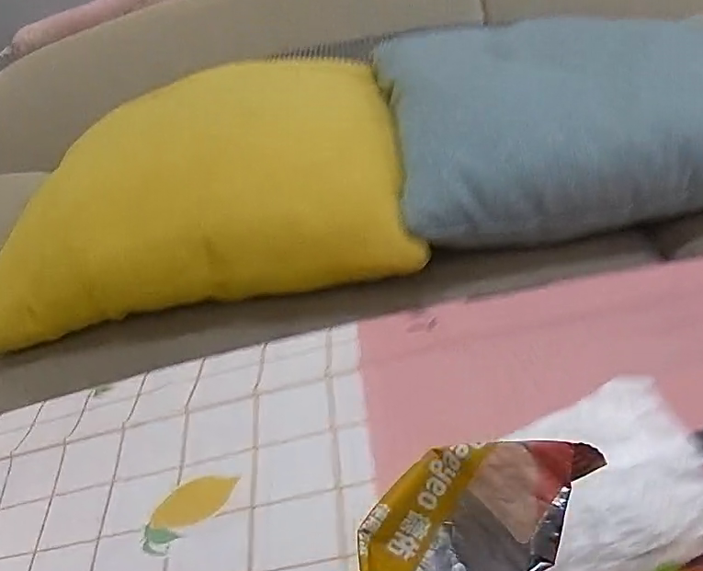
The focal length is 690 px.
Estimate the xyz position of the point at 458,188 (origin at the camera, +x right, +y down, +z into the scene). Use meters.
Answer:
(0.079, -0.075, 0.518)

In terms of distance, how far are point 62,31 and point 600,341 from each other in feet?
4.00

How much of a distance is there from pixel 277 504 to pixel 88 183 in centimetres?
40.8

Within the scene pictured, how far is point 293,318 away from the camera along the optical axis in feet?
1.76

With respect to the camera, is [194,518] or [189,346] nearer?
[194,518]

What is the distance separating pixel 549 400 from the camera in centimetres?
37.5

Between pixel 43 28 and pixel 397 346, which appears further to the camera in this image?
pixel 43 28

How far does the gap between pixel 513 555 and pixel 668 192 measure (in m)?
0.47

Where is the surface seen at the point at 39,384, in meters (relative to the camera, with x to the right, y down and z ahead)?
(-0.279, 0.075, 0.563)

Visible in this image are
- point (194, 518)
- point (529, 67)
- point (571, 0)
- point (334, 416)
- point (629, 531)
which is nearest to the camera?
point (629, 531)

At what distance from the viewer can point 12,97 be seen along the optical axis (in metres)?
1.16

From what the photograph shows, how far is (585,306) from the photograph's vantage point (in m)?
0.45

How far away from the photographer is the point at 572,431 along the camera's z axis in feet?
1.00

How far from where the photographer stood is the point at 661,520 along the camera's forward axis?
0.24 m

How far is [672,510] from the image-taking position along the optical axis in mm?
243

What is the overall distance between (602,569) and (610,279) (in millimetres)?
278

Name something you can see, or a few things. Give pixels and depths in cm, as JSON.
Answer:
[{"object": "crinkled snack bag", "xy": [451, 567], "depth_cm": 12.8}]

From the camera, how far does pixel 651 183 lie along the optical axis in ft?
1.67
